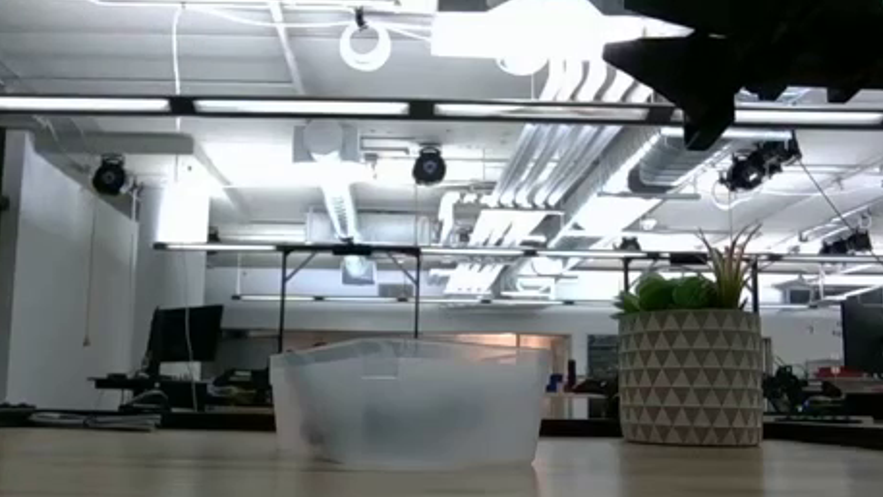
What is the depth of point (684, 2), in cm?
33.9
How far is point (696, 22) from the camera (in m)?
0.341
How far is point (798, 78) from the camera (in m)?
0.364
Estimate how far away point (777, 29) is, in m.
0.348
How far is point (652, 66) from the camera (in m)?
0.392
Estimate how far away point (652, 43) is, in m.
0.395
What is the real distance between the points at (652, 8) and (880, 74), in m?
0.137
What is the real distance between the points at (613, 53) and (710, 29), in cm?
6.3
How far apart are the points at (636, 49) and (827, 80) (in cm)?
10.8
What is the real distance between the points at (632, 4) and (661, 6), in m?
0.015
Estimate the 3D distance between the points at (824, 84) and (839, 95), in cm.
1.7
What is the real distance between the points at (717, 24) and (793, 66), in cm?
5.7
